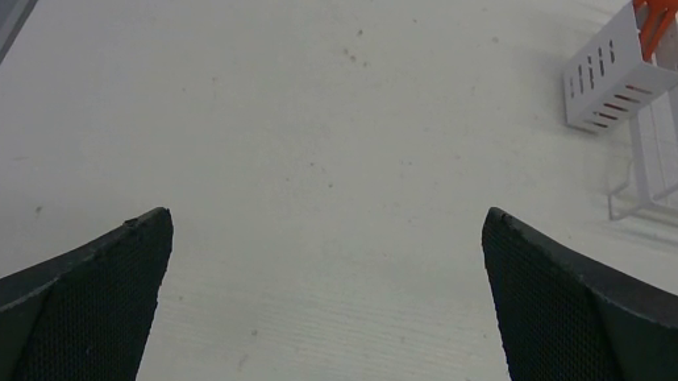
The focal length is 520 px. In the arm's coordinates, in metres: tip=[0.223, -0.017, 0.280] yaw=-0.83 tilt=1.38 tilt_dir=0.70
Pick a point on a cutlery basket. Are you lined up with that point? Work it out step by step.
Cutlery basket: pixel (615, 74)
Where the gripper would land if lowered vertically: (254, 376)
Offset right in the picture ~ 0.310 m
Offset up in the picture ~ 0.264 m
Picture right, in the arm's axes = (cos(yaw), sin(yaw)) = (cos(-0.83), sin(-0.83)) = (0.675, -0.738)
Picture up, in the arm's axes = (-sin(yaw), cos(yaw)) = (0.738, 0.675)
Move = offset right * picture right + offset up * picture up = 0.310 * (0.675, -0.738) + 0.264 * (0.738, 0.675) = (0.404, -0.051) m
Goal = tip + move = (0.223, -0.017) + (0.404, -0.051) = (0.627, -0.068) m
Length of the move = sqrt(0.404**2 + (-0.051)**2) = 0.407 m
Lined up (within 0.02 m)? 0.407 >= 0.02, so no
